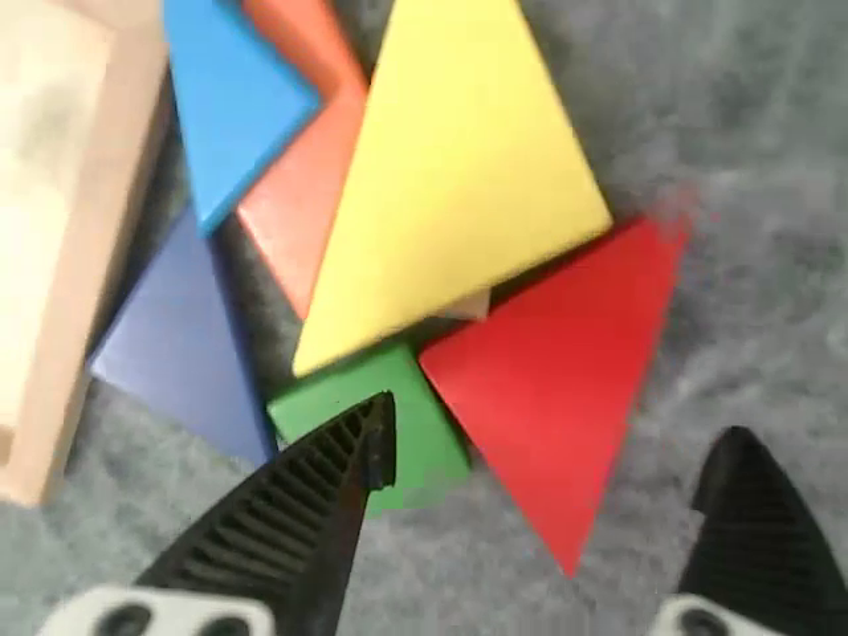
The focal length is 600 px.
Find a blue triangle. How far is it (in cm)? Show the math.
Location: (243, 100)
Opposite edges: (179, 117), (319, 94)
Apparent span = sqrt((319 - 179)^2 + (117 - 94)^2) = 142 px
True span ≈ 2.6 cm
Depth = focal length * true span / apparent span = 600 * 2.6 / 142 = 11.0 cm
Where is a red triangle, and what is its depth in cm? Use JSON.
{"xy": [539, 380], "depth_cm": 13.6}
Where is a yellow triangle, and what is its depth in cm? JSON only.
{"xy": [469, 188], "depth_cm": 11.3}
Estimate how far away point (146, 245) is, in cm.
13.2
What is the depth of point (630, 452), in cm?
14.7
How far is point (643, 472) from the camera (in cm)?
14.9
